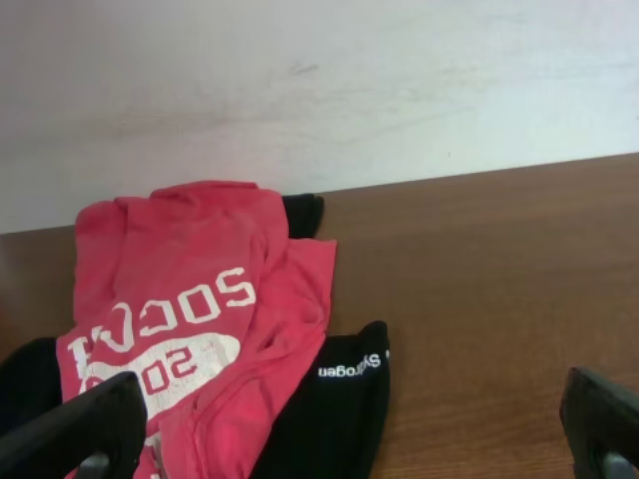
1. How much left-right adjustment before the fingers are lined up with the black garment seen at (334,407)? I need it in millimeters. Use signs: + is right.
-14
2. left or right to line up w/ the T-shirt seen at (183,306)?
left
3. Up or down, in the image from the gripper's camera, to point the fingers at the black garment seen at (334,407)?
down
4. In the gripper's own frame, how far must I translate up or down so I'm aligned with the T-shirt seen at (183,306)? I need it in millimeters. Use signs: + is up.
-141
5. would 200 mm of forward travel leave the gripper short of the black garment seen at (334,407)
no
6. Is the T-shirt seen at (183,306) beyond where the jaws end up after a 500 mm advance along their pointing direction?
no
